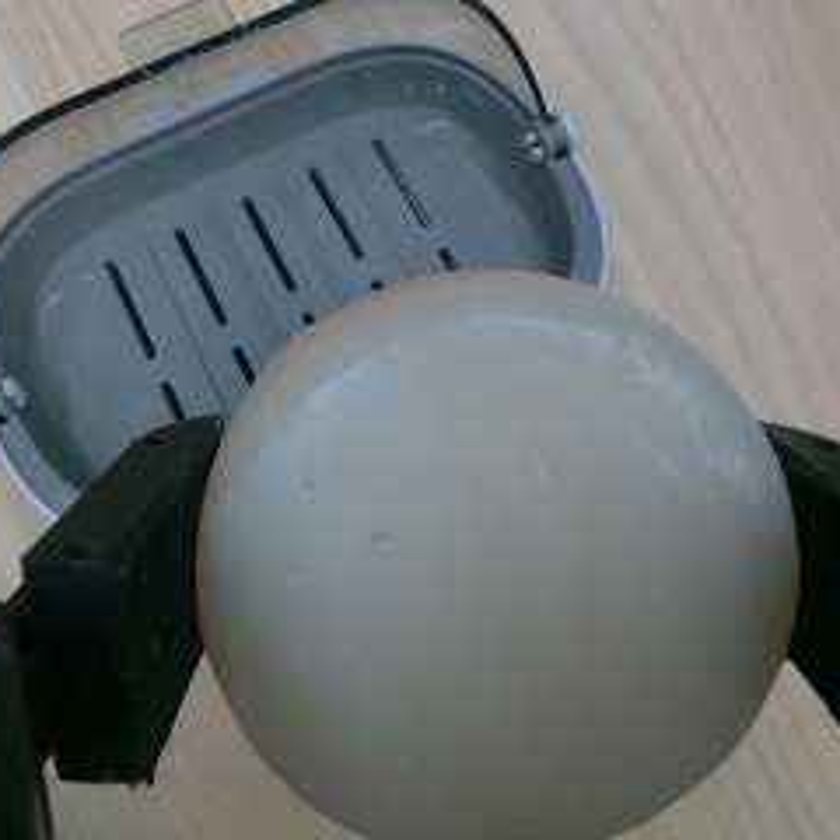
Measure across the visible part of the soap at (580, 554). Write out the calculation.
True size ~ 6.2 cm
Edge pixels: (201, 554), (796, 554)
Apparent size = 796 - 201 = 595 px
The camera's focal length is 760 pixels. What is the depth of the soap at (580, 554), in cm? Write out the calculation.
Distance = focal length * true size / apparent size = 760 * 6.2 / 595 = 7.9 cm
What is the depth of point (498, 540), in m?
0.074
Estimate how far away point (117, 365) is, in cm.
16.9
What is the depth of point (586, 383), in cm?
7.4
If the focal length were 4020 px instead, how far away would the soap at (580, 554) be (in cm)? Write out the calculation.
Distance = focal length * true size / apparent size = 4020 * 6.2 / 595 = 41.9 cm
